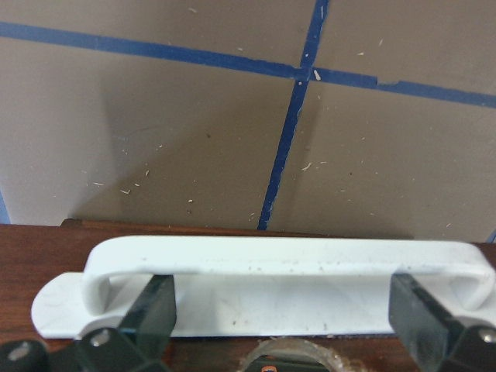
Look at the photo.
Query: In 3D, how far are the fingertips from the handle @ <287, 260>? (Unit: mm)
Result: 25mm
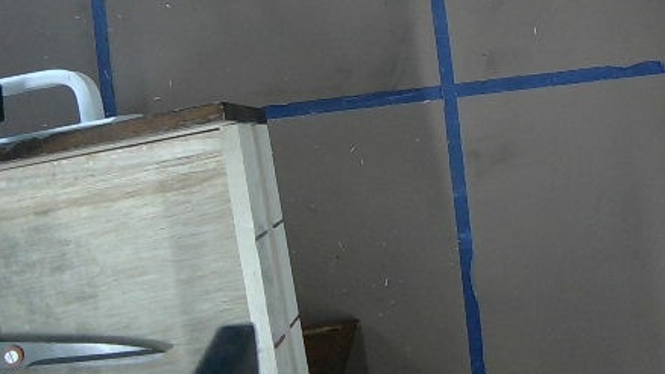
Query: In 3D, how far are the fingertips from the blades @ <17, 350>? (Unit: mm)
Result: 315mm
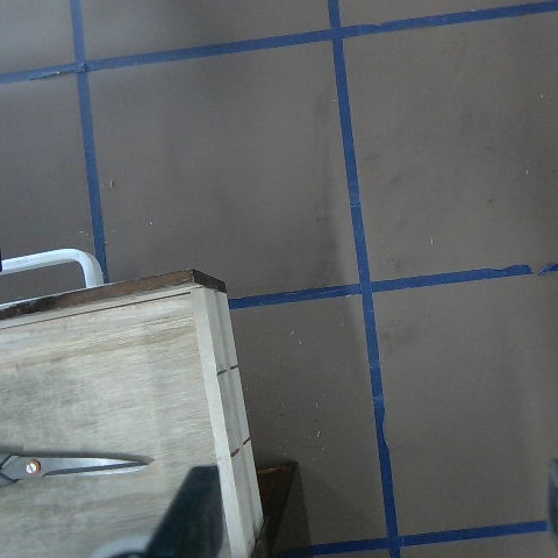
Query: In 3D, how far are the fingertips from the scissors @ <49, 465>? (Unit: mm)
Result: 298mm
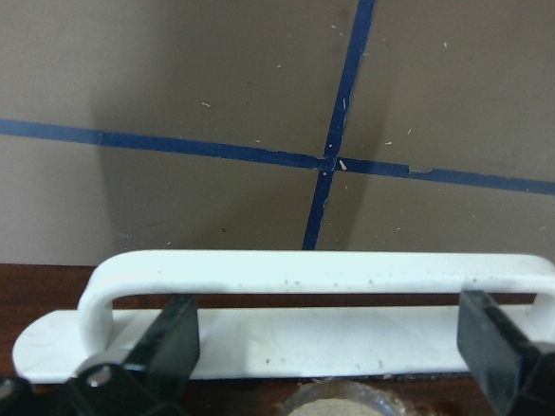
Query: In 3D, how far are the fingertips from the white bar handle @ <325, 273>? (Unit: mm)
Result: 20mm
